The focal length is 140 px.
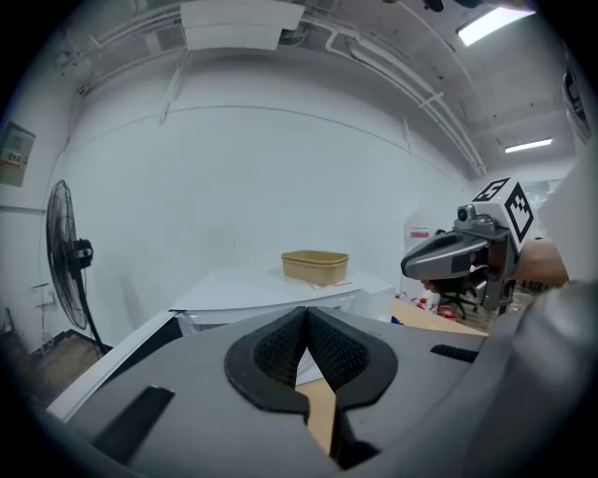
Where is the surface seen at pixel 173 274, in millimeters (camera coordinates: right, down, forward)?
(-889, 259, 763)

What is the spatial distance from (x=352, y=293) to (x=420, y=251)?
0.164 meters

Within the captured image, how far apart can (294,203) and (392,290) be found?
2.820 ft

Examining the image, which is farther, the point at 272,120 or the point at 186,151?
the point at 272,120

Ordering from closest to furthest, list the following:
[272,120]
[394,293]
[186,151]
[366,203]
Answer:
1. [394,293]
2. [186,151]
3. [272,120]
4. [366,203]

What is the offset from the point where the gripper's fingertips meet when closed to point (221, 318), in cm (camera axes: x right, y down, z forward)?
(-14.2, 8.3, 8.9)

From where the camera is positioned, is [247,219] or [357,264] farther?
[357,264]

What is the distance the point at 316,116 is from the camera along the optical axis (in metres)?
1.033

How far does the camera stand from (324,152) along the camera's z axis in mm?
1064

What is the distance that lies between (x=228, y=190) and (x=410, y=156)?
217.1 cm

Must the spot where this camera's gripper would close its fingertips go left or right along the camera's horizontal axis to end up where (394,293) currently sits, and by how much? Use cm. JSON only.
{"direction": "right", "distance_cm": 20.1}

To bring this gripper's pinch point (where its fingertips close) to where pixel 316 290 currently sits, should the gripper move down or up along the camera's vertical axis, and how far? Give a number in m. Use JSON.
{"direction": "down", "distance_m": 0.055}

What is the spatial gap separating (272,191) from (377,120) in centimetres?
154.9

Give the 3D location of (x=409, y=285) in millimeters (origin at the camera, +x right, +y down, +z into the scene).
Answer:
(1209, 534, 1312)

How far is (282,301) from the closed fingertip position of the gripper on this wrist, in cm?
14.4

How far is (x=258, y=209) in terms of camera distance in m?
0.929

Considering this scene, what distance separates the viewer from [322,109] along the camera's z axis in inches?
41.37

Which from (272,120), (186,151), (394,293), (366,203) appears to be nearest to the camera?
(394,293)

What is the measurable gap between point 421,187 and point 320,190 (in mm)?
1603

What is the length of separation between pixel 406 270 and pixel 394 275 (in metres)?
1.604

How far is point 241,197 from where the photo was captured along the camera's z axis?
89.2 centimetres

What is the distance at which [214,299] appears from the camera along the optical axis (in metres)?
0.227

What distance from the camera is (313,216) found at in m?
1.051

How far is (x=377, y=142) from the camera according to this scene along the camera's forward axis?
1255 millimetres

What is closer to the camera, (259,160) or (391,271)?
(259,160)

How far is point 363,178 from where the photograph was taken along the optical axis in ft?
3.911

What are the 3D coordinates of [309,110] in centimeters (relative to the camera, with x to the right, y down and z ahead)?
(7.3, -114.4, 101.3)
